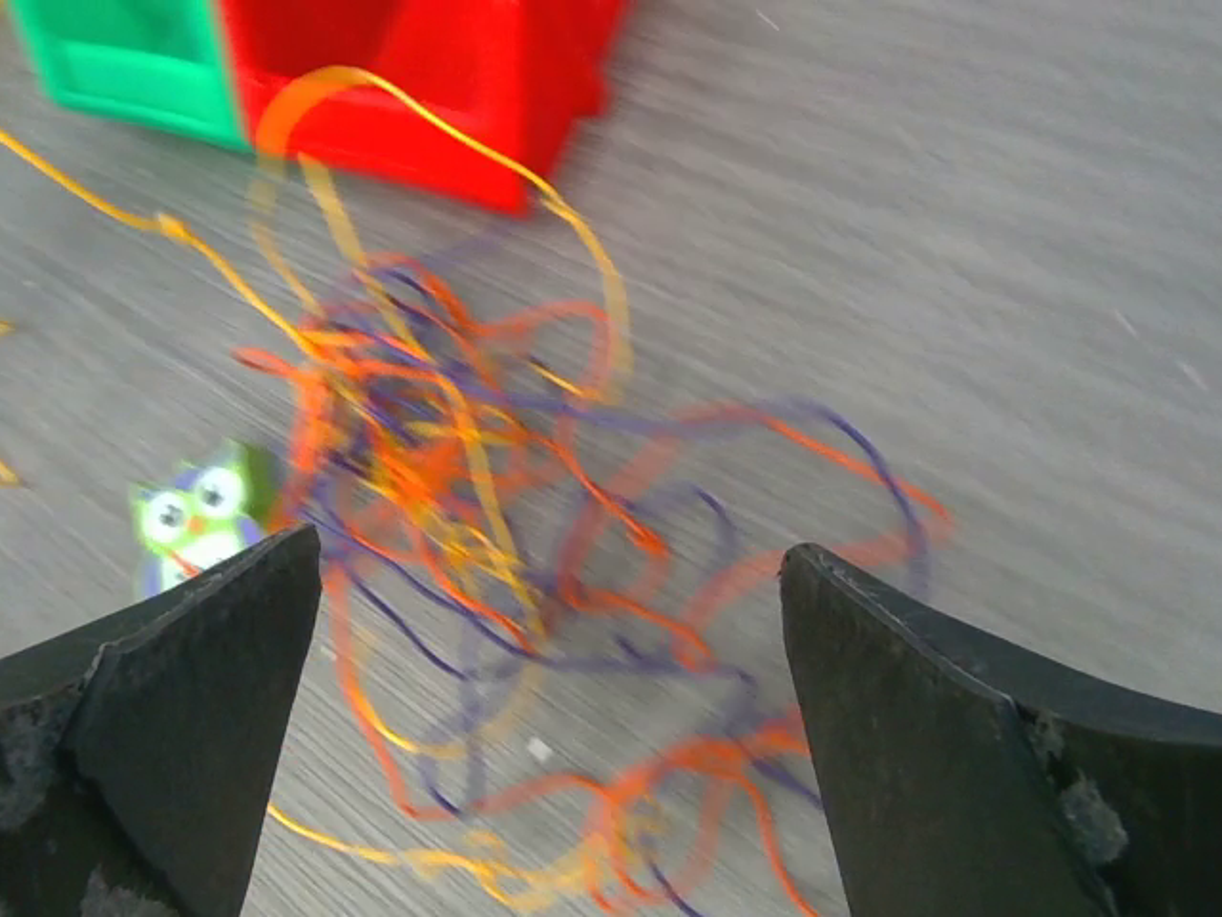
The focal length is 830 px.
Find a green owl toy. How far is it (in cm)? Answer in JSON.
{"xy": [195, 514], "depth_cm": 28.6}
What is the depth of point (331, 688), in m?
0.273
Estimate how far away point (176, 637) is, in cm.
9.6
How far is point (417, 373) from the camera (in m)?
0.291
